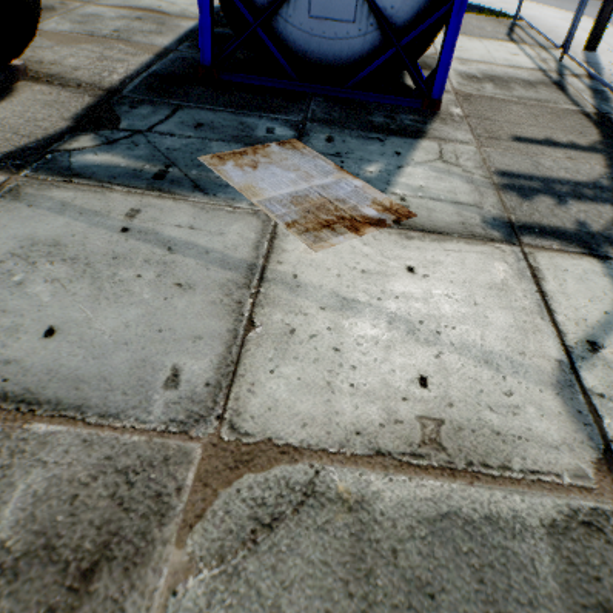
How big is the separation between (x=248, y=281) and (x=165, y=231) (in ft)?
2.53

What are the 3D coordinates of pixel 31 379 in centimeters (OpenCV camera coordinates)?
(-128, 34, 236)

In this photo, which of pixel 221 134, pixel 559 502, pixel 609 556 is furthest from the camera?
pixel 221 134

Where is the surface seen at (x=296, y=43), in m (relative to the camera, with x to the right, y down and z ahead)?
(-0.11, -3.10, 5.84)

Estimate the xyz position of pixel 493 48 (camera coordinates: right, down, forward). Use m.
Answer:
(3.54, -4.86, 9.19)

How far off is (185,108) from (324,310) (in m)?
3.36

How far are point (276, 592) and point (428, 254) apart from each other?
8.06ft

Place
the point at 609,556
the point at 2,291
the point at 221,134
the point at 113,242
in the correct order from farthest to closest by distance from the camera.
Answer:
the point at 221,134
the point at 113,242
the point at 2,291
the point at 609,556

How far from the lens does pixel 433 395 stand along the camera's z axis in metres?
2.51

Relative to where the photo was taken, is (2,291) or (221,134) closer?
(2,291)

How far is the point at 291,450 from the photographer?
2187mm

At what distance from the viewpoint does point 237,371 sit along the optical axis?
8.23 ft

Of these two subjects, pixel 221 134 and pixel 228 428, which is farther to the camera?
pixel 221 134

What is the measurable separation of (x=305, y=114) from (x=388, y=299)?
3173 mm

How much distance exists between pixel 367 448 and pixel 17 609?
140 cm

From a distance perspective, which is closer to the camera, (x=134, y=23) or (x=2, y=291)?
(x=2, y=291)

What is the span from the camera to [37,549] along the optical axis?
179cm

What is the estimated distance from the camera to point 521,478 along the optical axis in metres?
2.18

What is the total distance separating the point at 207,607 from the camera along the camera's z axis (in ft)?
5.54

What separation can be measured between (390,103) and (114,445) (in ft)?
17.4

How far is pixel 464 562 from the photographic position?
1875 mm

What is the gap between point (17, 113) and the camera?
4660mm

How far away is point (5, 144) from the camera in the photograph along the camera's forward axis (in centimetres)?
416
